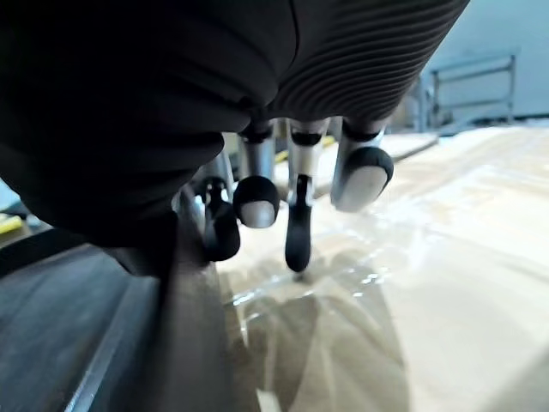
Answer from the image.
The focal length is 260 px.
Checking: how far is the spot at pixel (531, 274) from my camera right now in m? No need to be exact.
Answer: 0.11 m
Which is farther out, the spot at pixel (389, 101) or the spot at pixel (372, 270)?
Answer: the spot at pixel (372, 270)
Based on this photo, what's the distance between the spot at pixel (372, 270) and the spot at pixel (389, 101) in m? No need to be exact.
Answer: 0.10 m
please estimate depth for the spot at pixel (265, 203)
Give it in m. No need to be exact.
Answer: 0.11 m
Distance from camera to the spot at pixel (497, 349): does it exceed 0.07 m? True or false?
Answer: true
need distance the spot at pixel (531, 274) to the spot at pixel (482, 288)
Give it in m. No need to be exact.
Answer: 0.02 m
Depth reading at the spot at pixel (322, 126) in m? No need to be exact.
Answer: 0.11 m
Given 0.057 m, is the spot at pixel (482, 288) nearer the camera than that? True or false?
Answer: false
